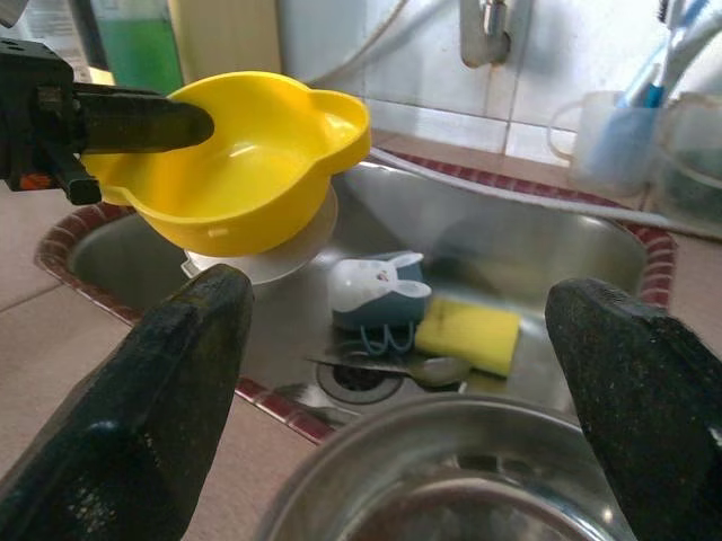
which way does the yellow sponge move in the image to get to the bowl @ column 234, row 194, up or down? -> up
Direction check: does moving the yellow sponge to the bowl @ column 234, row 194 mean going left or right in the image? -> left
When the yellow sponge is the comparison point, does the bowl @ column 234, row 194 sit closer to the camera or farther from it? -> closer
